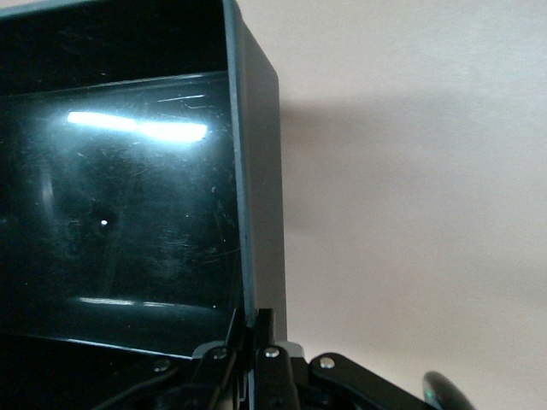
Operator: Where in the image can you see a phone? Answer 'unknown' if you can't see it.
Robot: unknown
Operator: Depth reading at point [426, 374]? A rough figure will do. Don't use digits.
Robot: fourteen inches
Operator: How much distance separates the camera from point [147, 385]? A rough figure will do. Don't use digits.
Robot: four inches
